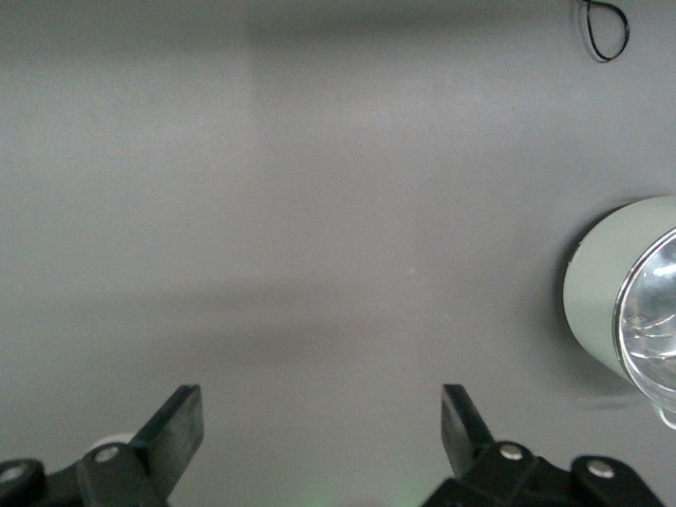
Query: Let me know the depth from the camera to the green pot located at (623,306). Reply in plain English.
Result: From where the picture was taken, the green pot located at (623,306) is about 45.0 cm away.
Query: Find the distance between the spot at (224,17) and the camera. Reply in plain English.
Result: From where the picture was taken, the spot at (224,17) is about 51.1 cm away.
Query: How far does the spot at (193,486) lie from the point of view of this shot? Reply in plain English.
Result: The range from the camera to the spot at (193,486) is 66.5 cm.
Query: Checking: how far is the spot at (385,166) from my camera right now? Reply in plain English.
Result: The camera sees the spot at (385,166) at a depth of 54.7 cm.
